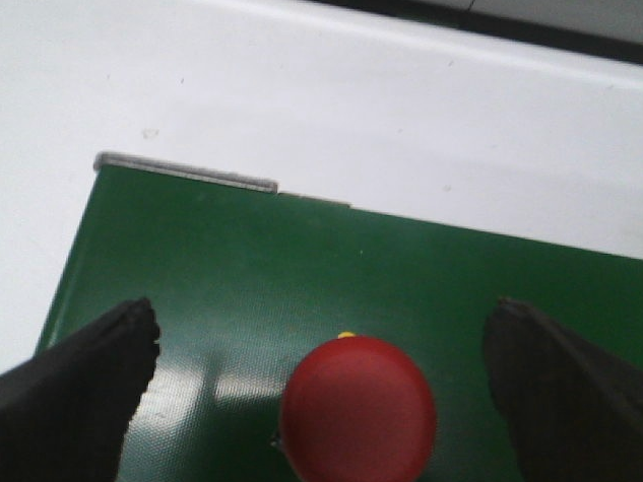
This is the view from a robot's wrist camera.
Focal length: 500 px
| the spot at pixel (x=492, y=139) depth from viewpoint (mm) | 315 |
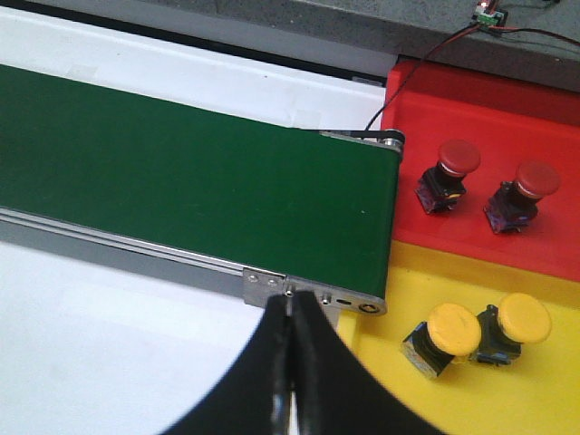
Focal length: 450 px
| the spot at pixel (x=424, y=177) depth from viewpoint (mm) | 452 |
